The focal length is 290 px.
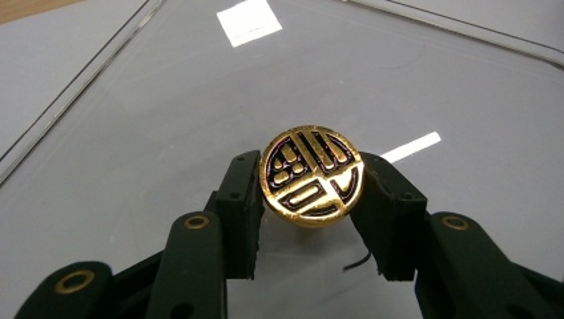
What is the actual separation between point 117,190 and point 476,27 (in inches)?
8.28

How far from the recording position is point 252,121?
141 millimetres

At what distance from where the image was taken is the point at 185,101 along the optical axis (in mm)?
147

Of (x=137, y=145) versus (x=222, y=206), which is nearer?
(x=222, y=206)

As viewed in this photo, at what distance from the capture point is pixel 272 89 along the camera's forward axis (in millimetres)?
149

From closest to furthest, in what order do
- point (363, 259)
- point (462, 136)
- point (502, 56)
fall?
1. point (363, 259)
2. point (462, 136)
3. point (502, 56)

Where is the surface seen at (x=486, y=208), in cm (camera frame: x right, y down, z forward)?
(8.7, 2.0, 12.2)

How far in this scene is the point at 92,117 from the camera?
0.475 ft

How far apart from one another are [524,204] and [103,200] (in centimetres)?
18.3

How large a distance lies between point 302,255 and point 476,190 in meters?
0.081

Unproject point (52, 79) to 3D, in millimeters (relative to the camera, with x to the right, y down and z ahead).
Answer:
(-125, -44, 155)

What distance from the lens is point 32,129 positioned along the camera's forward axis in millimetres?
143

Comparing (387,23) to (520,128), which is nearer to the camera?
(520,128)

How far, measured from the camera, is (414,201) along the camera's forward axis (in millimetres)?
71

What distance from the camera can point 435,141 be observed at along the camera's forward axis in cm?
13.5

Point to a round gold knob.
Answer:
(310, 174)

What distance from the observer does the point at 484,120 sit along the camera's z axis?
13.9 cm

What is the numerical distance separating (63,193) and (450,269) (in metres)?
0.150
